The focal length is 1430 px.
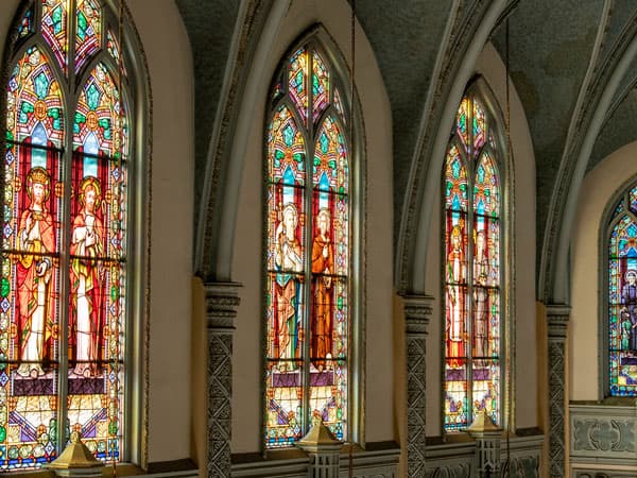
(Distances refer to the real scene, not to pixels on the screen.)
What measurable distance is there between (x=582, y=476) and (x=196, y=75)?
10.9 m

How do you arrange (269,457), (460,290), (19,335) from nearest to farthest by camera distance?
1. (19,335)
2. (269,457)
3. (460,290)

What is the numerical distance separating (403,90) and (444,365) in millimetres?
3835

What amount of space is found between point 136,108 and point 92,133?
2.19 feet

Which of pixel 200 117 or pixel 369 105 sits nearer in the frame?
pixel 200 117

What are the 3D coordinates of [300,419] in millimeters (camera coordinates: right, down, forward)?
(-204, 2092, 16639)

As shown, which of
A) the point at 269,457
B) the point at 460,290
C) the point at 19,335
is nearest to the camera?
the point at 19,335

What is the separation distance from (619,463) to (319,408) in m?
7.53

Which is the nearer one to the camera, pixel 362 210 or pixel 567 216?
pixel 362 210

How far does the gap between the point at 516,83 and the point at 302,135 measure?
4.98 metres

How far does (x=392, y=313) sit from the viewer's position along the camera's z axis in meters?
18.1

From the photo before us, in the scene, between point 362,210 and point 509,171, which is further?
point 509,171

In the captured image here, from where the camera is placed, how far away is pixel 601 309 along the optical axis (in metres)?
23.3

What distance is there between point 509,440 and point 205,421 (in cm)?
674

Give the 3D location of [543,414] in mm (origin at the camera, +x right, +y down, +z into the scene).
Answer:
(3407, 2666, 21750)

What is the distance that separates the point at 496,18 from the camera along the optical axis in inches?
688

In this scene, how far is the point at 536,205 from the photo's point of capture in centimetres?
2142

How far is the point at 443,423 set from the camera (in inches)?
758

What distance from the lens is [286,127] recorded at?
54.5ft

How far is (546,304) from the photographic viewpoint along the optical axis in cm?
2170

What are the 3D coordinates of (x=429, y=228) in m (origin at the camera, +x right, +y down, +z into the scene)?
(1.42, -0.13, 18.34)

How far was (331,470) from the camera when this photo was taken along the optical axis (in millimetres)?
16096

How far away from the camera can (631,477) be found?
73.8ft
